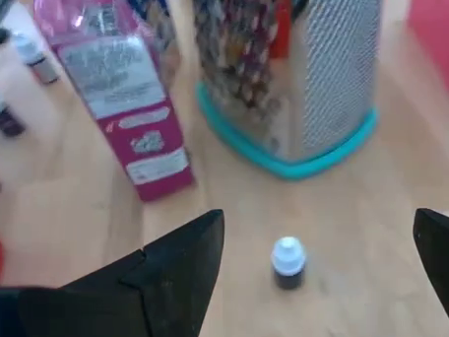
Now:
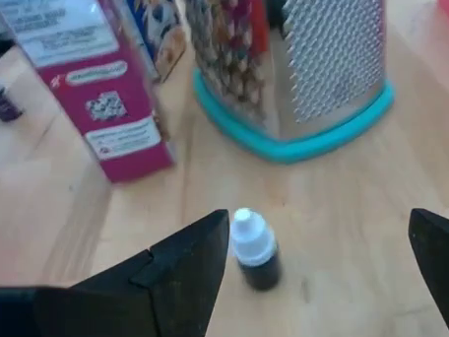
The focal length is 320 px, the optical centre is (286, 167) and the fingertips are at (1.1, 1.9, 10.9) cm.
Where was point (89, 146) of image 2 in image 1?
[125, 173]
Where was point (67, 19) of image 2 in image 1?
[128, 81]
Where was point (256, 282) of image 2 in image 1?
[284, 284]
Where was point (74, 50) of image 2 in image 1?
[128, 103]
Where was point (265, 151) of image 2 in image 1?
[277, 171]
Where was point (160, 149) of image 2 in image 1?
[187, 172]
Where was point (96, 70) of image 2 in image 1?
[144, 116]
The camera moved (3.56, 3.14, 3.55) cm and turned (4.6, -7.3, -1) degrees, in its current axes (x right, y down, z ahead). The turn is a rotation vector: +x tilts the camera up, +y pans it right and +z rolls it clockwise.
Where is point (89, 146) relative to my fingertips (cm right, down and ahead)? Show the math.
In image 1: (125, 173)
Lens distortion: small
Without the rotation = (125, 173) rotated by (-4.6, 7.3, 1) degrees = (172, 195)
Disparity in x = 172 − 89 = 83 px
Pixels from centre = 172 − 286 = -114 px
Depth = (focal length × move right − pixels from centre × move ahead) / disparity = (320 × 3.56 − (-114) × 3.55) / 83 = (1139.2 − (-404.7)) / 83 = 1543.9 / 83 = 18.6 cm
Right of the camera ≈ -11.6 cm
Down from the camera ≈ -1.2 cm
Offset = (right, down, depth) − fingertips = (-11.6, -1.2, 18.6) − (1.1, 1.9, 10.9) = (-12.7, -3.1, 7.7) cm
Between the fingers? no
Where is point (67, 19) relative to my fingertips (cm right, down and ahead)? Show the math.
In image 1: (128, 81)
Lens distortion: small
Without the rotation = (128, 81) rotated by (-4.6, 7.3, 1) degrees = (179, 109)
Disparity in x = 179 − 67 = 112 px
Pixels from centre = 179 − 286 = -107 px
Depth = (focal length × move right − pixels from centre × move ahead) / disparity = (320 × 3.56 − (-107) × 3.55) / 112 = (1139.2 − (-379.85)) / 112 = 1519.05 / 112 = 13.6 cm
Right of the camera ≈ -9.5 cm
Down from the camera ≈ -6.4 cm
Offset = (right, down, depth) − fingertips = (-9.5, -6.4, 13.6) − (1.1, 1.9, 10.9) = (-10.6, -8.3, 2.7) cm
Between the fingers? no
